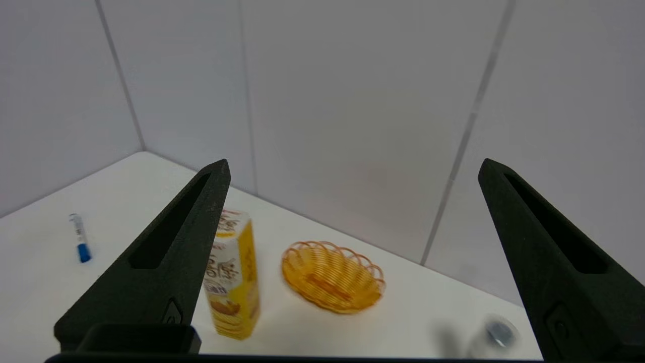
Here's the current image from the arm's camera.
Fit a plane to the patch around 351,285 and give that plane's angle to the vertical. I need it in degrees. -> 71 degrees
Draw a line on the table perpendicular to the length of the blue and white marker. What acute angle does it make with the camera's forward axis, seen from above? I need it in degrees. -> 52 degrees
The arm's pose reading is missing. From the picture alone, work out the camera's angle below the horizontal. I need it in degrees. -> 37 degrees
